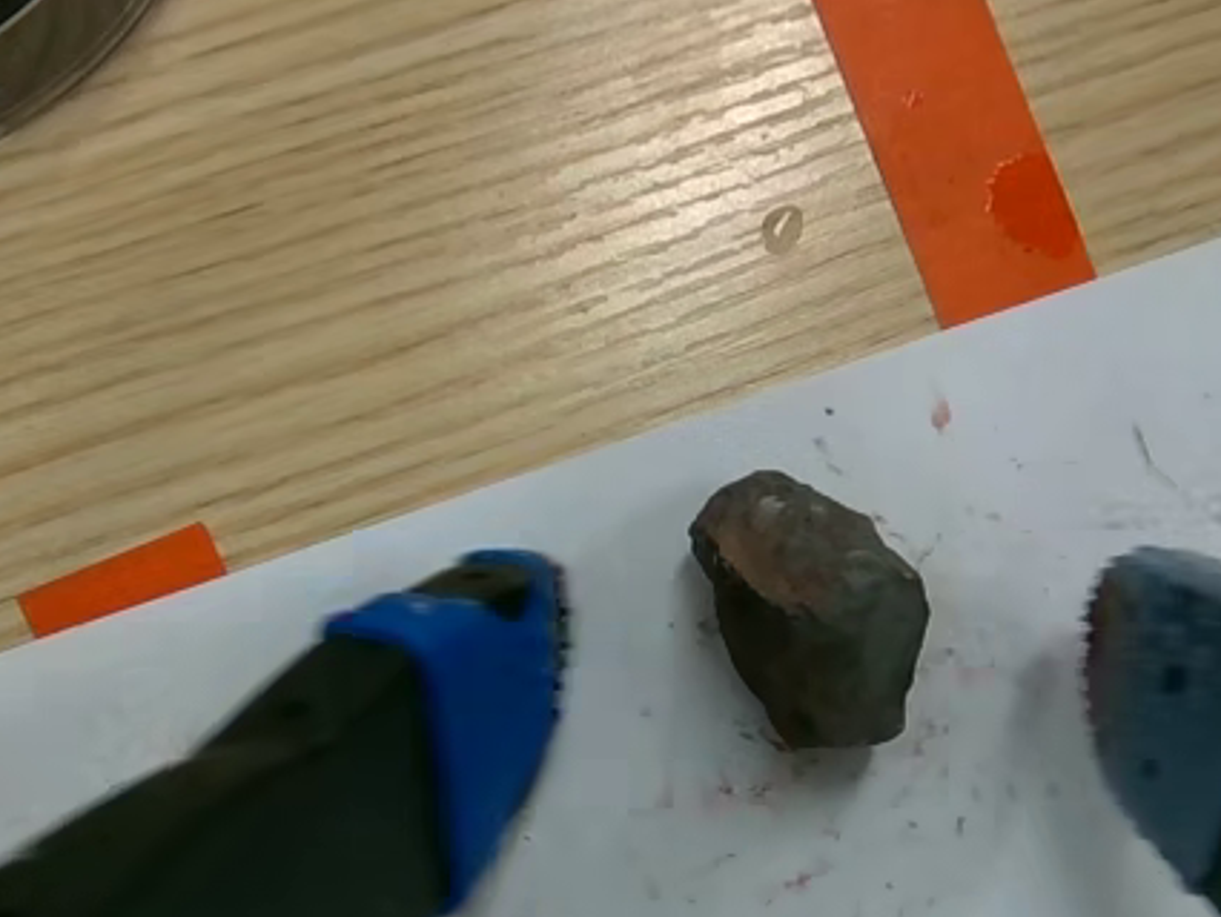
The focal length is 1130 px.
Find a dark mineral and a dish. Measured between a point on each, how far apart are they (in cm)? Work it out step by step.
Dark mineral: pixel (812, 608), depth ≈ 10.1 cm
Dish: pixel (93, 47), depth ≈ 12.0 cm
Offset in the image plane ≈ 9.7 cm
Depth offset = 12.0 - 10.1 = 1.9 cm
Distance = √(offset in the image plane² + depth offset²) = √(9.7² + 1.9²) = 9.9 cm
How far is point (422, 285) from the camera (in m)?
0.12
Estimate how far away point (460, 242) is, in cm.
12.3
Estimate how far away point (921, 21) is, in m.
0.13
